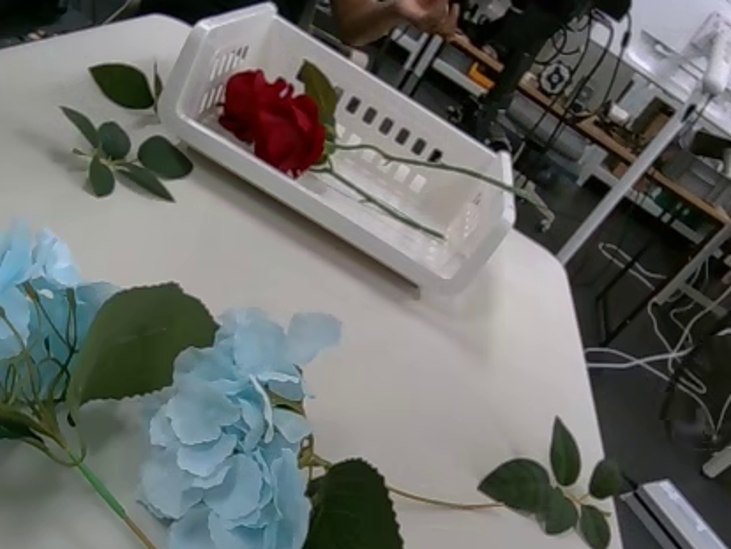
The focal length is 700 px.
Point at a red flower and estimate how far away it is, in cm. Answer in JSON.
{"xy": [274, 120], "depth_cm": 75.1}
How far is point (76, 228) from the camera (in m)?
0.540
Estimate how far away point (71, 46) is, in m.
0.786
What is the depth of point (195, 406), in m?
0.363
